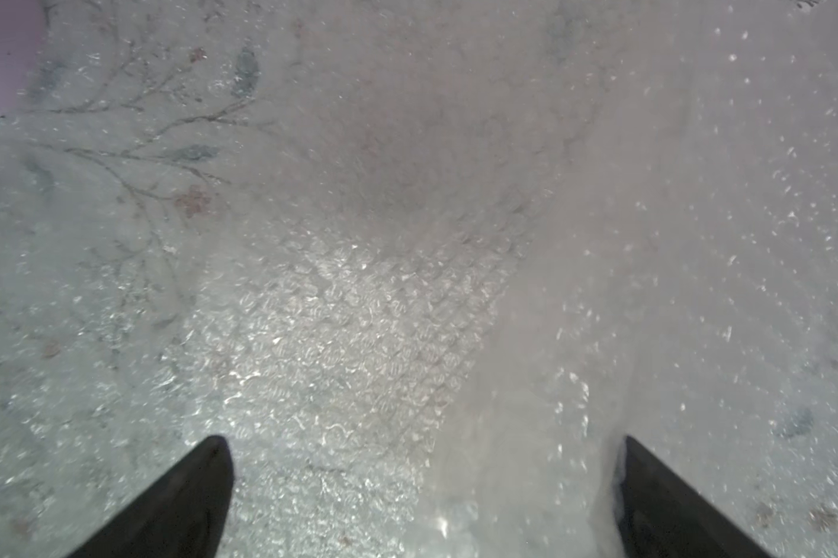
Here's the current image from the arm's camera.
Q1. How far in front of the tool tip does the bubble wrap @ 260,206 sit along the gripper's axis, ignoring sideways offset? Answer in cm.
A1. 11.7 cm

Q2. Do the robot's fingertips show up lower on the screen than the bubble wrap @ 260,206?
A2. Yes

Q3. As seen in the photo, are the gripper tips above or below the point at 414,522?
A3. Above

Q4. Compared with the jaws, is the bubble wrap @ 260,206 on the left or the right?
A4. Left

